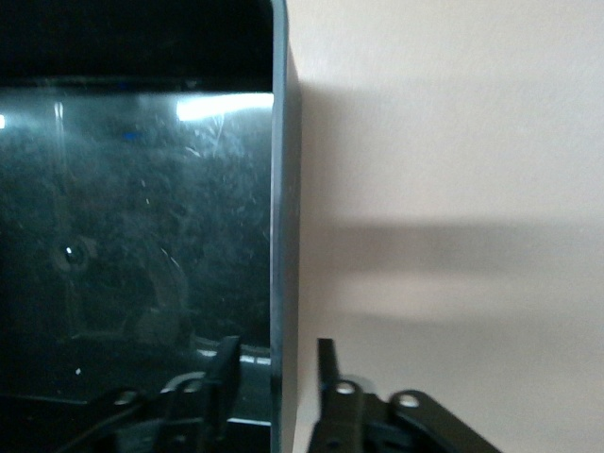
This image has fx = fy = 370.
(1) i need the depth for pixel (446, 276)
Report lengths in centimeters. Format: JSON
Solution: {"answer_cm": 21.2}
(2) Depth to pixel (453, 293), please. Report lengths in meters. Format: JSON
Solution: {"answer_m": 0.213}
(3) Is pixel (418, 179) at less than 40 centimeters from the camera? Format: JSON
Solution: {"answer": true}
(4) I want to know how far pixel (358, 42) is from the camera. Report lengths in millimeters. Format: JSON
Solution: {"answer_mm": 198}
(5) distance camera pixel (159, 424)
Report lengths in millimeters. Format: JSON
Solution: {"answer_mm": 98}
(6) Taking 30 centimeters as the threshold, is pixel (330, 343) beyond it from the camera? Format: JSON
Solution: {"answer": false}
